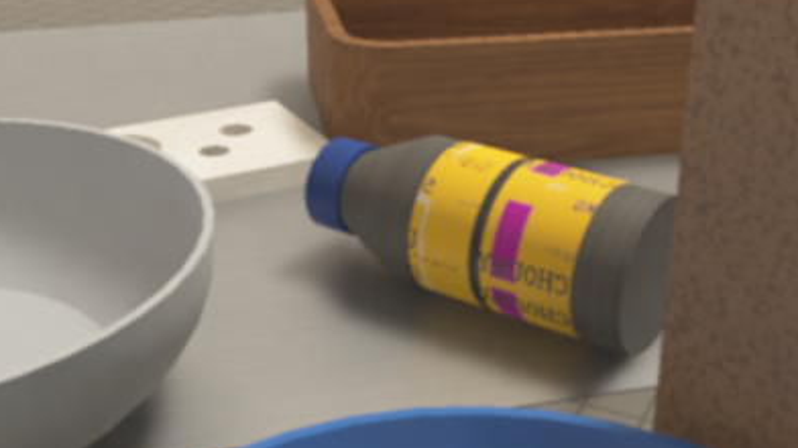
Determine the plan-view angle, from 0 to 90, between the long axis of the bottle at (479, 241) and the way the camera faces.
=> 55°
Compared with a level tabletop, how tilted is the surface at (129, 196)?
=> 74°
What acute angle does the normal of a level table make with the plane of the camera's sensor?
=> 25°
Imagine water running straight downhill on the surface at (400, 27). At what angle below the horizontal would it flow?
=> 90°
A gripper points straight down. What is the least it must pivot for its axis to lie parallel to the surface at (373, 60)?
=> 0°
